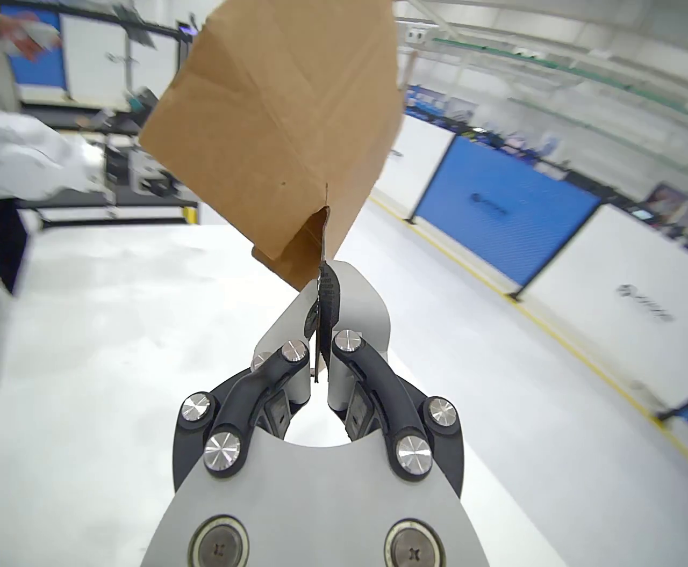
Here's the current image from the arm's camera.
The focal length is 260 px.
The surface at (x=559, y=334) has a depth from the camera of 215 cm.
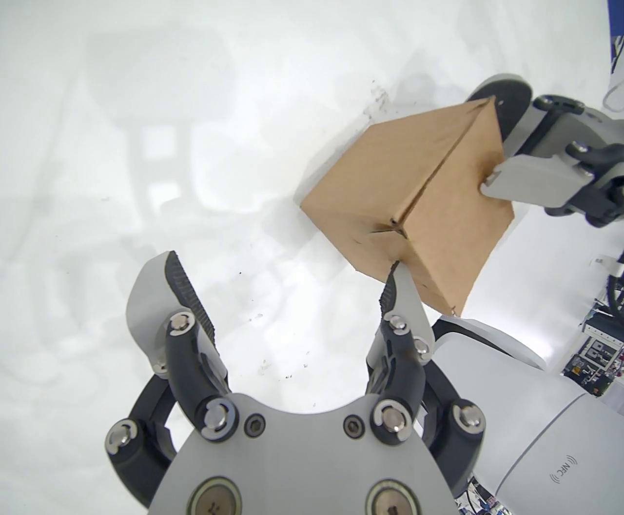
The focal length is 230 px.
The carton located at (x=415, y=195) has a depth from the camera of 10 cm.
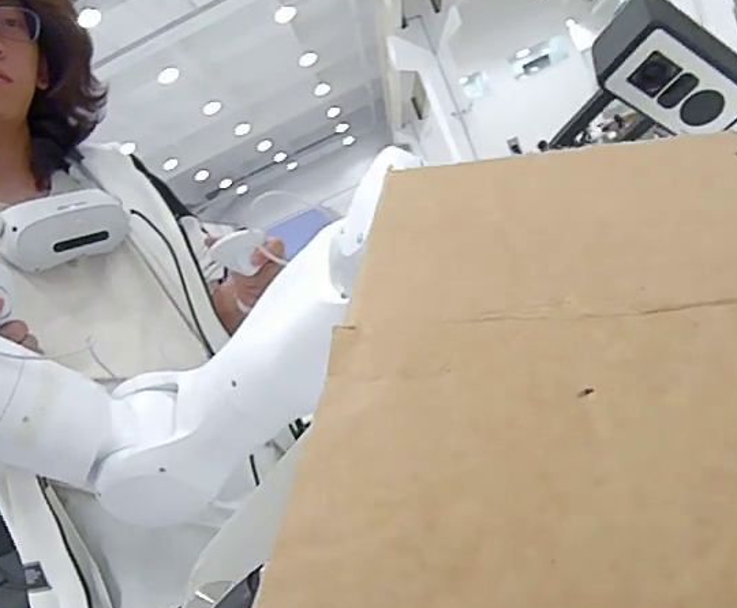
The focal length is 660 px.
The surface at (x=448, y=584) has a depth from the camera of 6 cm.
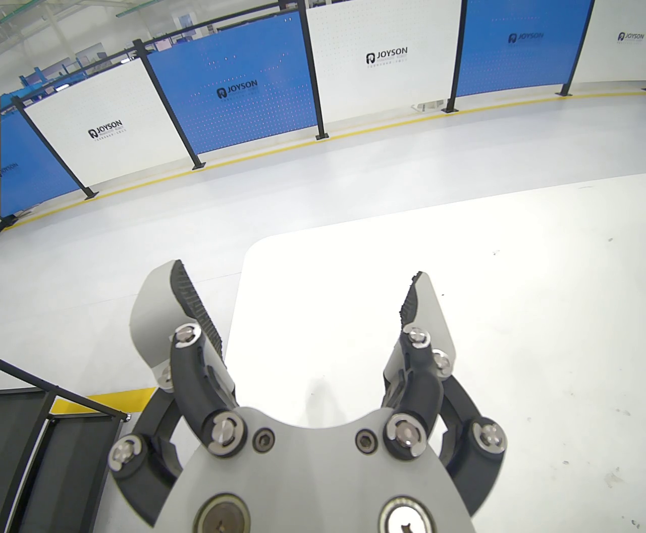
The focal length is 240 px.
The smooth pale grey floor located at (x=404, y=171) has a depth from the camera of 186 cm.
